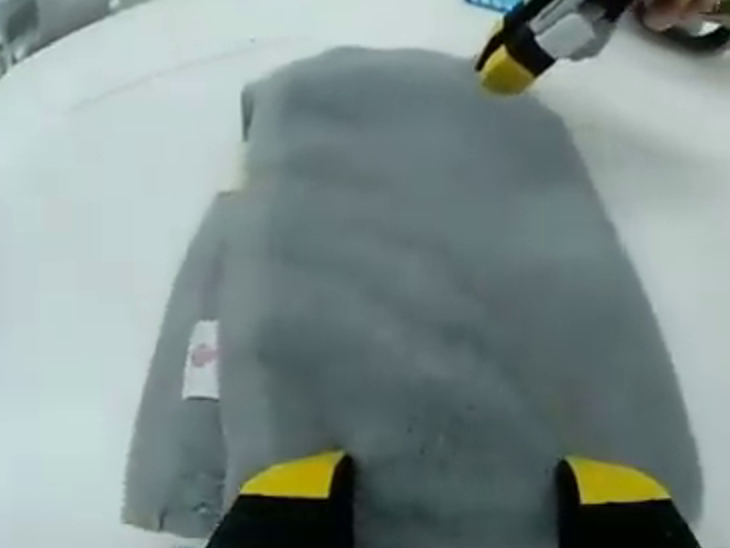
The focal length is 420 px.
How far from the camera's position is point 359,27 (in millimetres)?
394

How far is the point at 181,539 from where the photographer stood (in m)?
0.111

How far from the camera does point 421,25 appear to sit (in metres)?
0.392

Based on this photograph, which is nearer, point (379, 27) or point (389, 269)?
point (389, 269)

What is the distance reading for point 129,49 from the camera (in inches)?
18.75

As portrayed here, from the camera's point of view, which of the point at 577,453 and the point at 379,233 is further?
the point at 379,233

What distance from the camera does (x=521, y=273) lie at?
16.1cm

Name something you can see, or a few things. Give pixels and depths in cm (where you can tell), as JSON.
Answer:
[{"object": "folded grey towel", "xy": [413, 301], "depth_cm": 15.1}, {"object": "white label", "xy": [203, 361], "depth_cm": 15.2}, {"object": "white table", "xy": [13, 301]}]

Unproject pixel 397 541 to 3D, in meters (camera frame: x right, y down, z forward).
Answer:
(0.006, 0.075, 0.102)

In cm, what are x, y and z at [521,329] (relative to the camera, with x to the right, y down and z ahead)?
(5.6, 2.0, 14.5)

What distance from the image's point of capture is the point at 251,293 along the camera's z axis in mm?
157

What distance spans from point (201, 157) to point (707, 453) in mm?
303

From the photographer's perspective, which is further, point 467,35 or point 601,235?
point 467,35

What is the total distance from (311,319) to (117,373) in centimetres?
9.3

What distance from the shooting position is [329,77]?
23.6 centimetres

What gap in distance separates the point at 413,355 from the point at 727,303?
0.155 metres

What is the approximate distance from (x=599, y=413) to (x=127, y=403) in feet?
0.580

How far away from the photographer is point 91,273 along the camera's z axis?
0.195 meters
